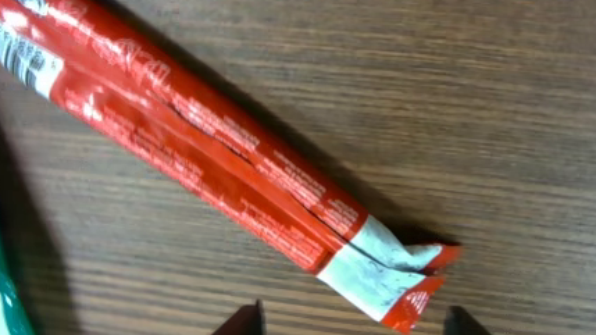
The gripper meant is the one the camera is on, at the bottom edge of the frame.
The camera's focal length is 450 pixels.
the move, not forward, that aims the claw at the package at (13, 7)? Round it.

3 inches to the left, 2 inches up.

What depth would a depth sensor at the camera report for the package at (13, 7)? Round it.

4 inches.

